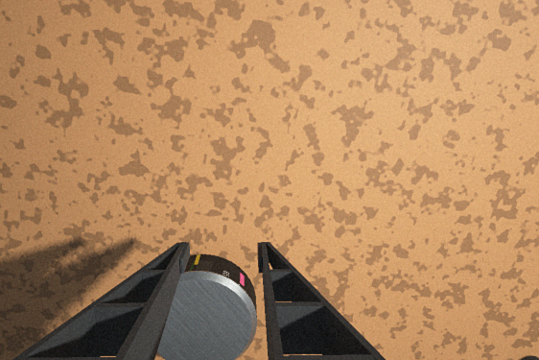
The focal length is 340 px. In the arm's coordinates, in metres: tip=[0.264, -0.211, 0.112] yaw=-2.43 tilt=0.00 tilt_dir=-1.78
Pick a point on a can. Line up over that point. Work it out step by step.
Can: at (209, 315)
Spot straight below the gripper: (233, 180)
Gap right in the image ~ -0.017 m
Gap up in the image ~ -0.092 m
Image right, in the arm's axes = (cos(yaw), sin(yaw)) = (cos(-2.43), sin(-2.43)) = (-0.757, -0.653)
Image up, in the arm's axes = (-sin(yaw), cos(yaw)) = (0.653, -0.757)
Move = gap right * image right + gap up * image up = -0.017 * (-0.757, -0.653) + (-0.092) * (0.653, -0.757) = (-0.047, 0.081) m
New position = tip + move = (0.264, -0.211) + (-0.047, 0.081) = (0.217, -0.130) m
Length of the move = sqrt((-0.047)**2 + 0.081**2) = 0.094 m
Already lined up (within 0.02 m)? 0.094 >= 0.02, so no
